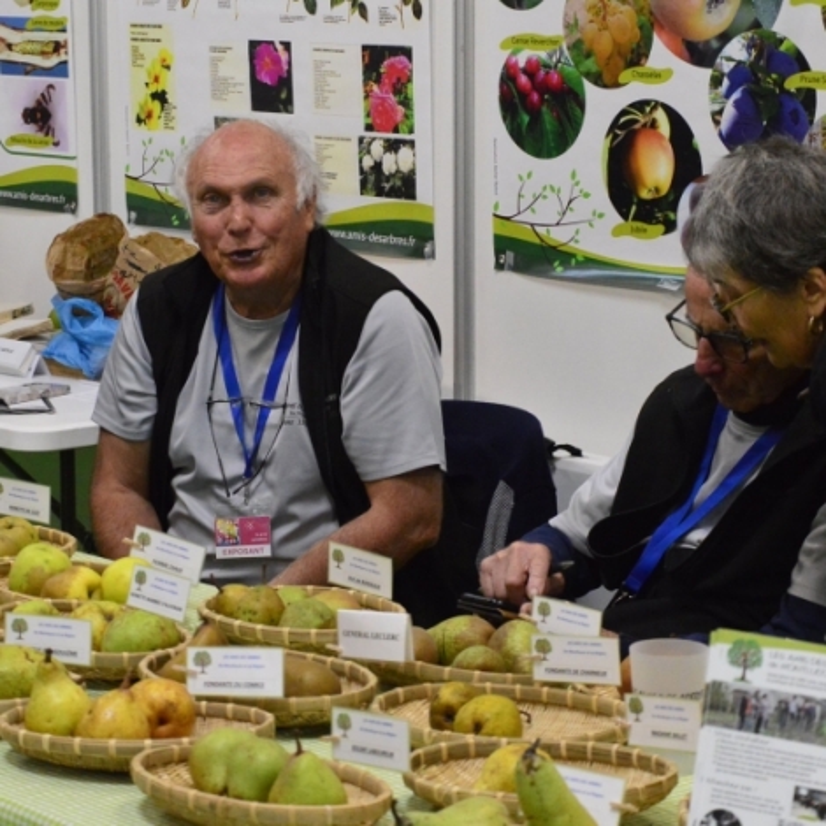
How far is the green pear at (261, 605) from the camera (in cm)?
225.4
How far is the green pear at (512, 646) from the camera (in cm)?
213.1
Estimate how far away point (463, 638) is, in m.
2.188
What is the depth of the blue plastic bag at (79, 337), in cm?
432.4
